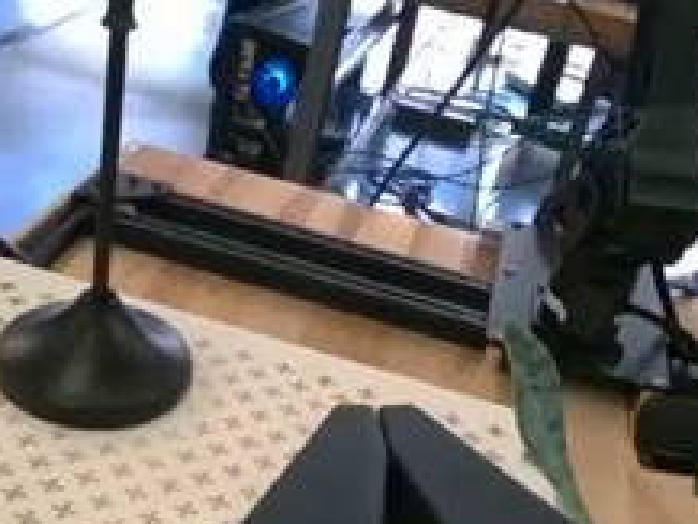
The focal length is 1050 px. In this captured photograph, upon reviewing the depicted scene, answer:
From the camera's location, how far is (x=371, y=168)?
275.6 cm

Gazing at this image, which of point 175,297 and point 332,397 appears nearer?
point 332,397

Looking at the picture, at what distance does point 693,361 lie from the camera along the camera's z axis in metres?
0.76

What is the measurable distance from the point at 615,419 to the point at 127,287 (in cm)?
34.9

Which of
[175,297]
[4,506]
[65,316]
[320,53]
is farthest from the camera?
[320,53]

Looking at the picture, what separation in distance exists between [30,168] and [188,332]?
2.43 metres

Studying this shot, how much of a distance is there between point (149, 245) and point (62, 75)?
8.837 ft

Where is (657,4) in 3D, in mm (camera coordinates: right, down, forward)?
(190, -159, 658)

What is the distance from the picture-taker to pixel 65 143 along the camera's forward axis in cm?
287.5

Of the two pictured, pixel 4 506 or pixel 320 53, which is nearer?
pixel 4 506

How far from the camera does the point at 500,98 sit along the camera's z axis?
11.000 ft

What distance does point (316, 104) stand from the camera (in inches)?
84.43

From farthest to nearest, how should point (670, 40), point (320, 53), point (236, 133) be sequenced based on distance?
point (236, 133) → point (320, 53) → point (670, 40)

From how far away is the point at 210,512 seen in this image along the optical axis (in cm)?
32.4

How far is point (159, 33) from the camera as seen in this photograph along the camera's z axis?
383.5 cm

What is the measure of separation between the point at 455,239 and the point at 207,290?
259 mm

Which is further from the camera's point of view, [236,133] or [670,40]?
[236,133]

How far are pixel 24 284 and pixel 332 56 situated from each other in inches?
68.22

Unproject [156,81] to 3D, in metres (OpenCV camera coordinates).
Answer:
(-0.641, -0.593, 3.417)

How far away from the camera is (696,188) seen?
0.68m

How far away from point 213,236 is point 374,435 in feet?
2.32

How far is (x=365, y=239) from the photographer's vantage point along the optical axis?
0.87 m

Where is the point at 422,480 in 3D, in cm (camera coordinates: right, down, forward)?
(0.6, 1.8, 8.6)
